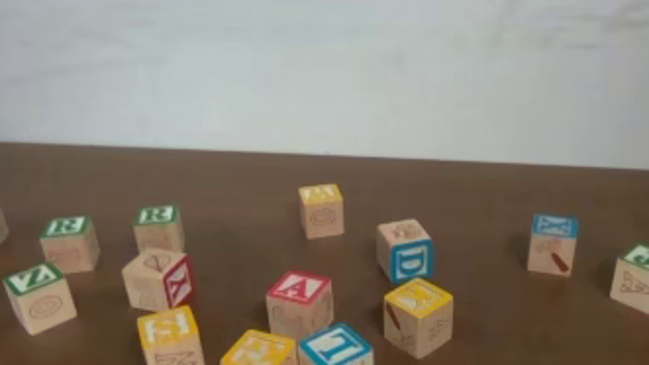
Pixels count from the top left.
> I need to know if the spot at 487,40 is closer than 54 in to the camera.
yep
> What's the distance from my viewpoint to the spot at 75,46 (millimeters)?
about 674 mm
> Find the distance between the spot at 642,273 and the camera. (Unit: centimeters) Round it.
about 39 cm
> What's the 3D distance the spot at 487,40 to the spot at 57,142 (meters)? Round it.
about 0.47 m
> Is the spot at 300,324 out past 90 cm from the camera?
nope
